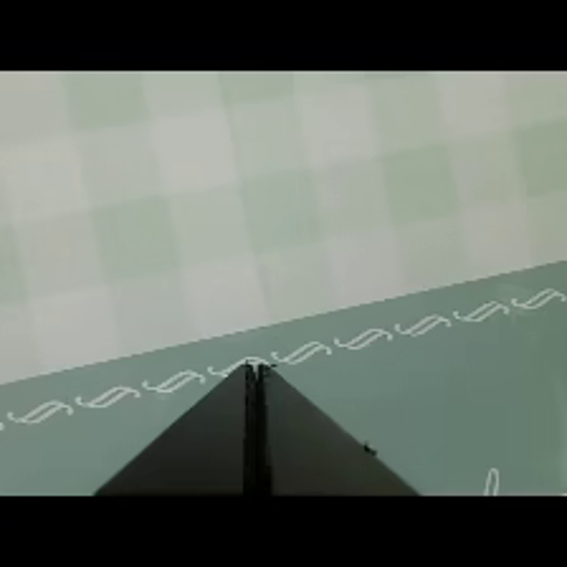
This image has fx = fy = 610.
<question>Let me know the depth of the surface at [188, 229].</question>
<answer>About 314 mm.</answer>
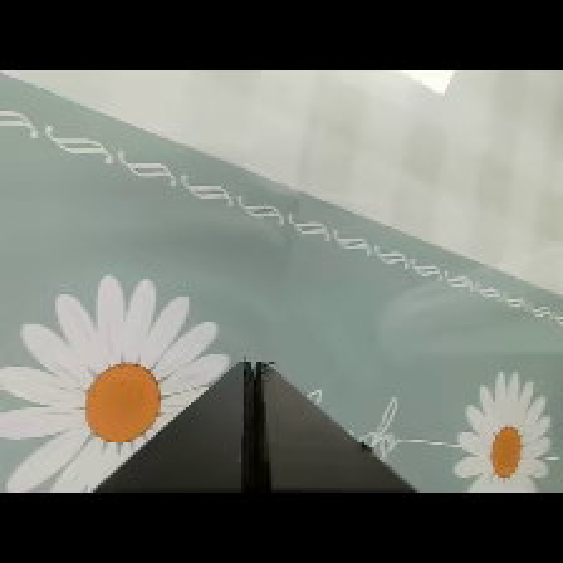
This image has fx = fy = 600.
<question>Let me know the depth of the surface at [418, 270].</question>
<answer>About 398 mm.</answer>
